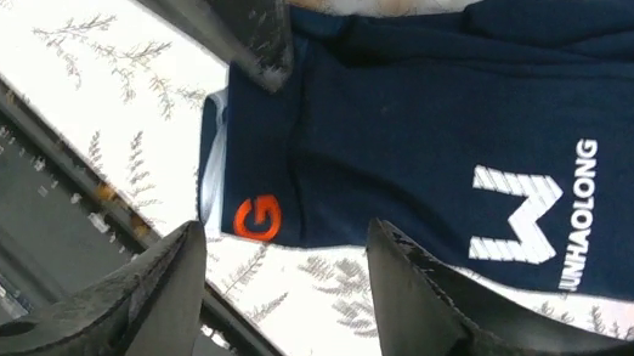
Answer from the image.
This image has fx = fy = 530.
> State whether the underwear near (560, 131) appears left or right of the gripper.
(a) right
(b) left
a
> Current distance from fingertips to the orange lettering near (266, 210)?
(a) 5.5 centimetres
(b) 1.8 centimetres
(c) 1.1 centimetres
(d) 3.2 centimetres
a
